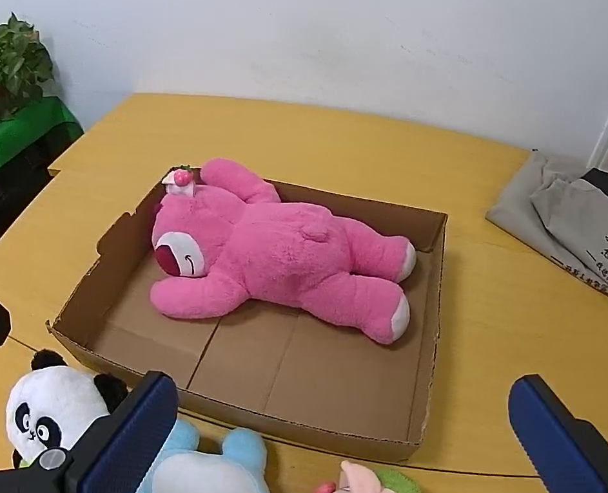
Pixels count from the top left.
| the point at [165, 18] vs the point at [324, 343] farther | point at [165, 18] |
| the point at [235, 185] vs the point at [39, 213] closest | point at [235, 185] |
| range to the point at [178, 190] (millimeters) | 511 |
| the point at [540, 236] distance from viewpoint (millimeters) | 620 |
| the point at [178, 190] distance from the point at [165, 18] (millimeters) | 675 |
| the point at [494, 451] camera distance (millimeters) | 390 |
